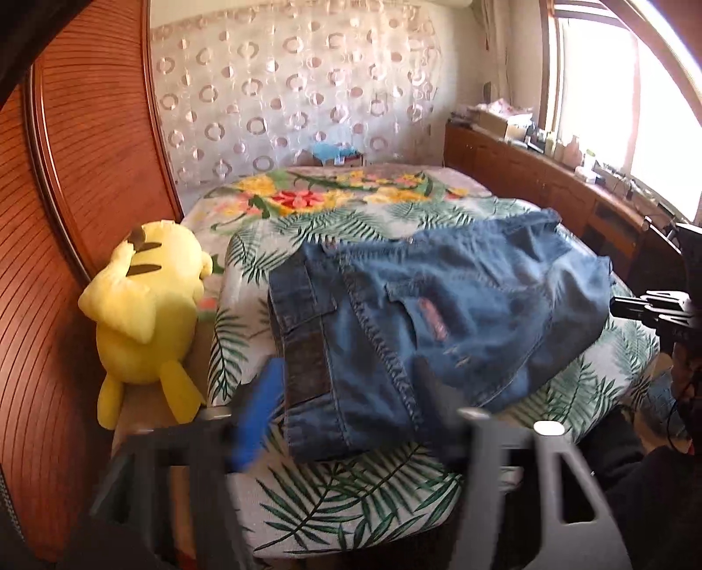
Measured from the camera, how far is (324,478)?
15.9cm

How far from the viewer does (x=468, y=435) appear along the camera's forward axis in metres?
0.07

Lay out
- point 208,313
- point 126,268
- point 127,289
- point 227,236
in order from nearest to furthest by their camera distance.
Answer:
1. point 127,289
2. point 126,268
3. point 208,313
4. point 227,236

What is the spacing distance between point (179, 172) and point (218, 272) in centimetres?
160.1

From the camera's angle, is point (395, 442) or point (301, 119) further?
point (301, 119)

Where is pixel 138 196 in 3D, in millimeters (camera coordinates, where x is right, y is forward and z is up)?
(-697, 683, 332)

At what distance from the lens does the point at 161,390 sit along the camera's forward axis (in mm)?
387

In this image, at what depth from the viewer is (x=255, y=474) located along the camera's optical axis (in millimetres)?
158

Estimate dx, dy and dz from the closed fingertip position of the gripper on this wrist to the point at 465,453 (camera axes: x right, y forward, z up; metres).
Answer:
(0.034, -0.069, -0.010)

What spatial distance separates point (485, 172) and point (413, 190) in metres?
0.90

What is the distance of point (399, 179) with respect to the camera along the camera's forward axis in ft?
4.23

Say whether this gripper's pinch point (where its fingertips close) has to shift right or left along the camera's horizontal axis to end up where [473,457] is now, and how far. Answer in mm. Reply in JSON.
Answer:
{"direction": "right", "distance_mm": 33}

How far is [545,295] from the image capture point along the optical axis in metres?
0.23

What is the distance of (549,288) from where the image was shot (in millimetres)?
229

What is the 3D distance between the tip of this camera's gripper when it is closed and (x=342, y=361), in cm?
8.1

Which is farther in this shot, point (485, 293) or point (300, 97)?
point (300, 97)

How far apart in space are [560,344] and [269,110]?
80.10 inches

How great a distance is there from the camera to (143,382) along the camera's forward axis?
1.226 feet

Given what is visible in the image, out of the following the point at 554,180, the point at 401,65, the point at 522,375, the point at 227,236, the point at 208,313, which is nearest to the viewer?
the point at 522,375

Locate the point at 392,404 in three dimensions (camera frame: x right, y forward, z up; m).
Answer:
(0.033, 0.171, -0.075)

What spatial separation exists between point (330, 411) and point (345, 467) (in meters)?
0.04

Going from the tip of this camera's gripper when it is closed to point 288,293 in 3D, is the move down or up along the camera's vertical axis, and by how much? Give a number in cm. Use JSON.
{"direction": "up", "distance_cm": 3.6}

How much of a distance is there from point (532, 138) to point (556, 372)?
1985mm

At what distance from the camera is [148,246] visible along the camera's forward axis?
450mm

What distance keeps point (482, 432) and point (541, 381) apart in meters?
0.17

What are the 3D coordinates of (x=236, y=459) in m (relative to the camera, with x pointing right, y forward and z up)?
(-0.030, 0.062, -0.047)

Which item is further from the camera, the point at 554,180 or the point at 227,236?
the point at 554,180
